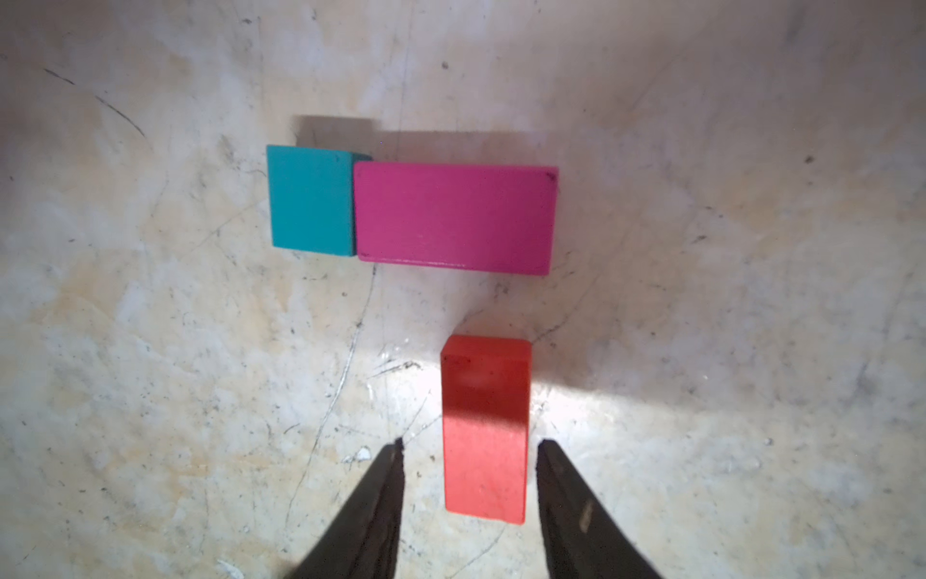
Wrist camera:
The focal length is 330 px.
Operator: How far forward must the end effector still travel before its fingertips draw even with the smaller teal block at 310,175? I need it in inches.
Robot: 1.7
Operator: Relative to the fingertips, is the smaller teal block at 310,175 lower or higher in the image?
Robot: higher
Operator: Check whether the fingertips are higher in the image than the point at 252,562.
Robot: yes
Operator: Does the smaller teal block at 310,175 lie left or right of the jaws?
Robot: left
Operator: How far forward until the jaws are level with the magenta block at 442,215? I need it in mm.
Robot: 34
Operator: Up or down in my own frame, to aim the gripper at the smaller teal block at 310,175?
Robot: up
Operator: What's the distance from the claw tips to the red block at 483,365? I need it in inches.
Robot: 1.2
